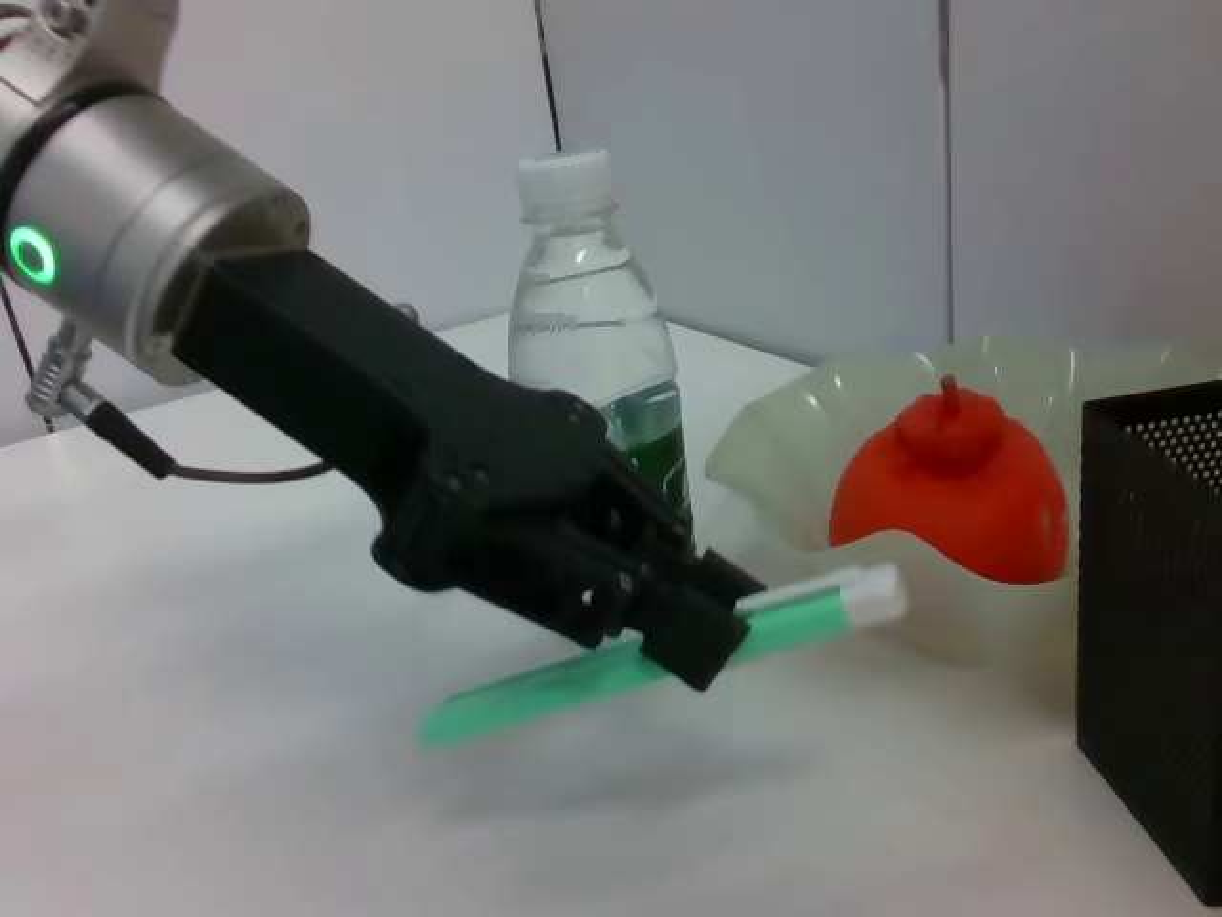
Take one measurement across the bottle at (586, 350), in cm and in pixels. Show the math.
Real size: about 5.7 cm
Edges: (508, 359), (670, 341)
Size in the image = sqrt((670 - 508)^2 + (359 - 341)^2) = 163 px
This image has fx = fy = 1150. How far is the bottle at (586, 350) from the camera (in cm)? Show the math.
Distance from the camera = focal length * real size / size in the image = 1150 * 5.7 / 163 = 40.2 cm
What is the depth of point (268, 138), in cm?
79.6
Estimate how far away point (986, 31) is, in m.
0.531
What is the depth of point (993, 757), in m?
0.352
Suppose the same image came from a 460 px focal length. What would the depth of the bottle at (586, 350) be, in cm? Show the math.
Distance from the camera = focal length * real size / size in the image = 460 * 5.7 / 163 = 16.1 cm
